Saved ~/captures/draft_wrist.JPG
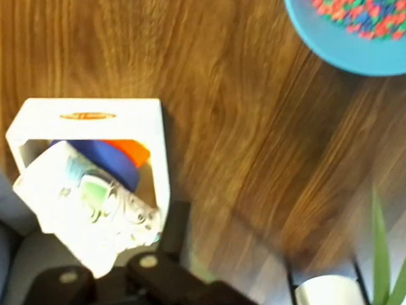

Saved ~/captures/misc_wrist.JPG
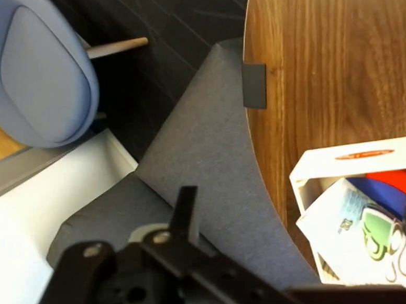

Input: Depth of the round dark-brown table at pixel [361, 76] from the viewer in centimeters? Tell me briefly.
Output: 35.8 centimeters or so.
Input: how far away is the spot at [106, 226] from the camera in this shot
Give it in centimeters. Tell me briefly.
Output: Roughly 135.9 centimeters from the viewpoint.
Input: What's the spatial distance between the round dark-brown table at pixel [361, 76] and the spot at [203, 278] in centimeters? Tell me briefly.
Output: About 32.5 centimeters apart.
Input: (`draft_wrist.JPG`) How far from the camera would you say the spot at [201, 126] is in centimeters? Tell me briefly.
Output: Looks like 47.2 centimeters.
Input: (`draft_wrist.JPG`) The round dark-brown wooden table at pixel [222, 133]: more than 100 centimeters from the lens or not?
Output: no
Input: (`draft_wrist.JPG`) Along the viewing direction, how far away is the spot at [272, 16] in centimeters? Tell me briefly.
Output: About 39.7 centimeters from the camera.
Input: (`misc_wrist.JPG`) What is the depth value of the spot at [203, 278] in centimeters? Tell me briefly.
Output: About 8.9 centimeters from the camera.
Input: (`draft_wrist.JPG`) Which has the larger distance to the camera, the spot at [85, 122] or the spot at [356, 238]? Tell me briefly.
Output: The more distant is the spot at [356, 238].
